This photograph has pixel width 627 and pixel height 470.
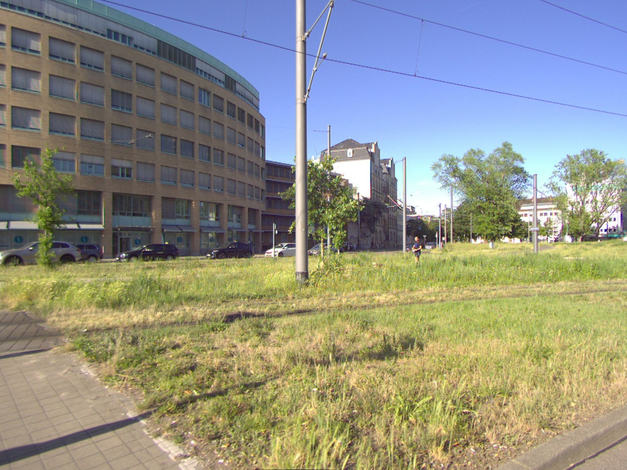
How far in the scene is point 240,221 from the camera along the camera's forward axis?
2290 inches

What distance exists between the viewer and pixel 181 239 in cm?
4744

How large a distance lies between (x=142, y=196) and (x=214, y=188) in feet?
33.8

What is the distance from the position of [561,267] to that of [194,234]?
41.0 meters

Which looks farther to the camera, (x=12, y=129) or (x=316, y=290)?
(x=12, y=129)

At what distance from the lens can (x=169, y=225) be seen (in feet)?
147

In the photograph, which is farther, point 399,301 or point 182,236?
point 182,236

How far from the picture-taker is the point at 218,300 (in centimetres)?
869

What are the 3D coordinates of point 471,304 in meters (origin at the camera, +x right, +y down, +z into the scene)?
(3.21, 1.35, 7.98)

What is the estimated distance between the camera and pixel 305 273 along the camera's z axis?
11.0 metres

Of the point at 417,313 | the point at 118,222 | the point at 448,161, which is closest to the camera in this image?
the point at 417,313

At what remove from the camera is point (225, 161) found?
53.6 m

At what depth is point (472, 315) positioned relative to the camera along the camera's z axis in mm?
6861

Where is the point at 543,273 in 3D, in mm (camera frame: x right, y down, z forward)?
(8332, 1336, 14293)

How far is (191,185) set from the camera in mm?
47895

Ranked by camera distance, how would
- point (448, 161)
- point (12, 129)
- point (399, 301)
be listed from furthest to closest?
point (448, 161) > point (12, 129) > point (399, 301)

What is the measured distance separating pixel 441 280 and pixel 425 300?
407 centimetres

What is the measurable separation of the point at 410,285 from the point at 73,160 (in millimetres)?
38363

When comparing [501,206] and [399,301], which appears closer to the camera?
[399,301]

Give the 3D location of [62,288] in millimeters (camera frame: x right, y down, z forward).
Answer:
(-5917, 1202, 8855)

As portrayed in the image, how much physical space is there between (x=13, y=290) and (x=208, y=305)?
475 centimetres

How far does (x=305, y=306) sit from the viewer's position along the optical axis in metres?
8.13

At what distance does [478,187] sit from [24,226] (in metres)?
75.5
